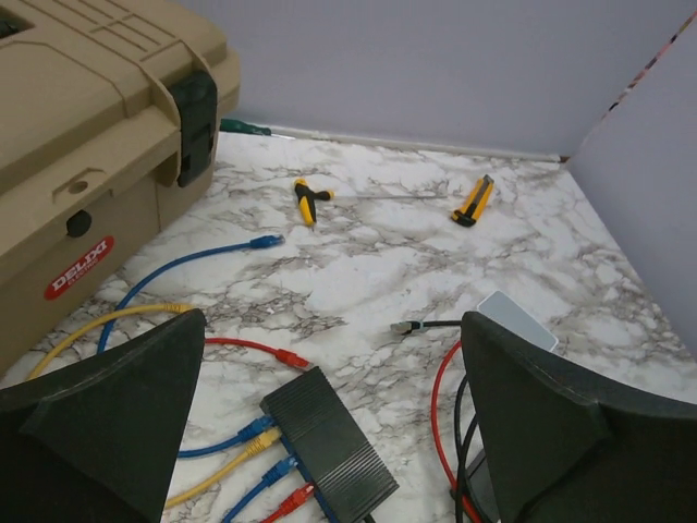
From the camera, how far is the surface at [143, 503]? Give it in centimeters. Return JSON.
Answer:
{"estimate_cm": 10.4}
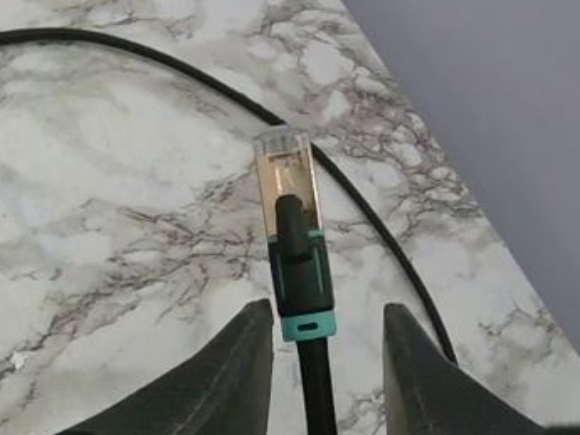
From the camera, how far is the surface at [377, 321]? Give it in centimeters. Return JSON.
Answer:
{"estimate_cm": 41.0}
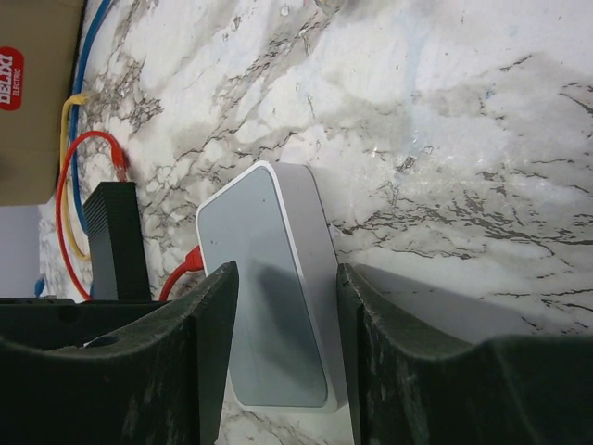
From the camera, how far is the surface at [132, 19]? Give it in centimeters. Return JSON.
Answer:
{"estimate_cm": 31.3}
